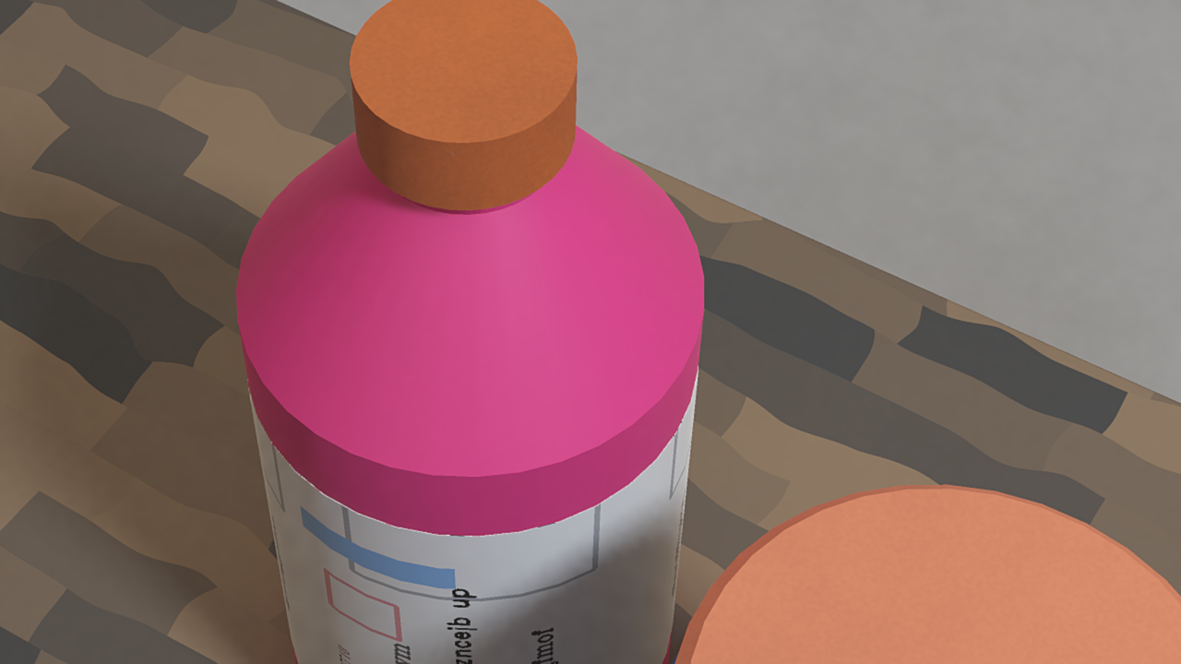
The nearer to the camera, of the spot at (843, 160) and the bottle at pixel (472, 361), is the bottle at pixel (472, 361).
The segment joining the spot at (843, 160) and the bottle at pixel (472, 361) has a length of 143.4 cm.
Between the spot at (667, 653) and the spot at (1036, 220), the one that comes first in depth is the spot at (667, 653).
In camera coordinates, the spot at (951, 583) has a depth of 27.6 cm.
The estimated distance from the spot at (1036, 220) to the spot at (951, 583) is 143.4 cm.
